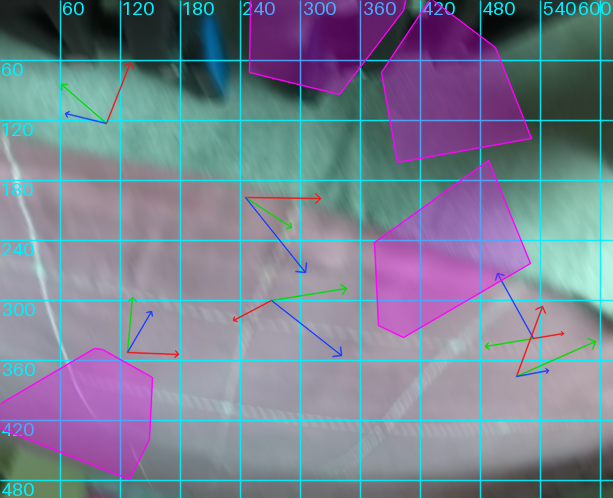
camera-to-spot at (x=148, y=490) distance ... 1.506 m
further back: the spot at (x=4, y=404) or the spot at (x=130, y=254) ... The spot at (x=4, y=404)
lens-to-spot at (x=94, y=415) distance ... 0.478 m
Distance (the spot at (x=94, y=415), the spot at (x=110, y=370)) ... 0.175 m
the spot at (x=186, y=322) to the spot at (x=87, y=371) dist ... 0.170 m
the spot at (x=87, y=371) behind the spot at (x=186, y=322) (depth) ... 0.083 m
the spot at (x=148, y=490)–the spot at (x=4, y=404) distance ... 1.238 m
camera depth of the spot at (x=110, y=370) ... 0.366 m
